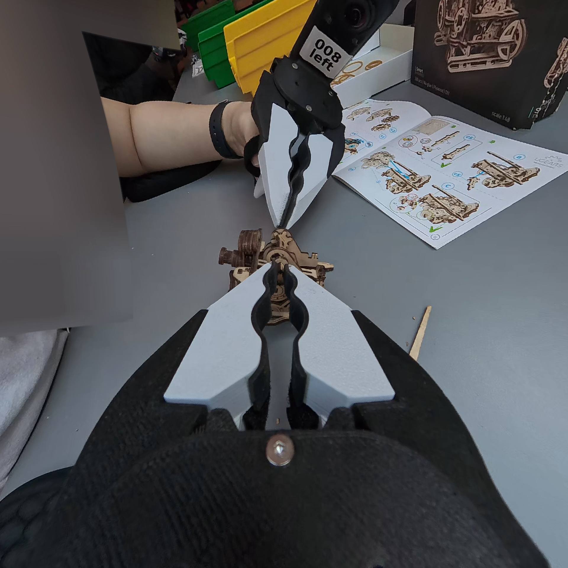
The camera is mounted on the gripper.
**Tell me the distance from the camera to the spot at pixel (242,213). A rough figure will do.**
30 cm.

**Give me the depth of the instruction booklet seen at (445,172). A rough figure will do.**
23 cm.

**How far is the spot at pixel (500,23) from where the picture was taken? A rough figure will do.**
21 cm.

